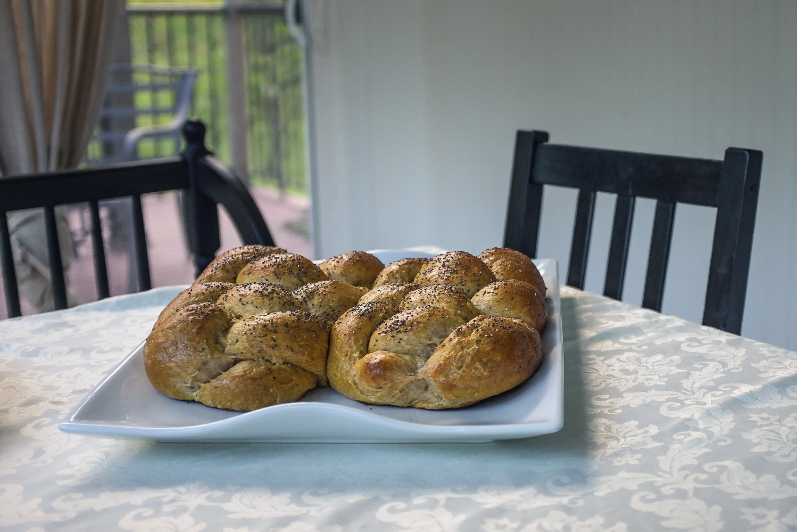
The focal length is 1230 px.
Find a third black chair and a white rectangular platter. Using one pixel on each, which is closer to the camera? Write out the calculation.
Third black chair: pixel (645, 183), depth ≈ 151.9 cm
White rectangular platter: pixel (329, 408), depth ≈ 101.2 cm
Comparison: 101.2 < 151.9
Answer: white rectangular platter
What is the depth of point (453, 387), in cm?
104.9
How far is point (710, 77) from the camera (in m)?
2.184
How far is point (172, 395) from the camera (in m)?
1.073
